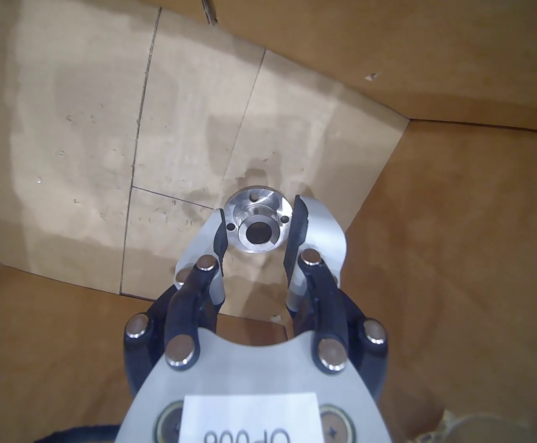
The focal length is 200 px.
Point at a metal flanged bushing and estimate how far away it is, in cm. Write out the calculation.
Location: (258, 214)
Endpoints: (255, 186), (262, 252)
Size in the image = √((262 − 255)² + (252 − 186)²) = 66 px
Actual size ≈ 4.4 cm
Depth = focal length × actual size ÷ size in the image = 200 × 4.4 ÷ 66 = 13.3 cm
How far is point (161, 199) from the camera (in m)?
0.15
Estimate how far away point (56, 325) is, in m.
0.14
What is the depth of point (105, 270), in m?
0.17
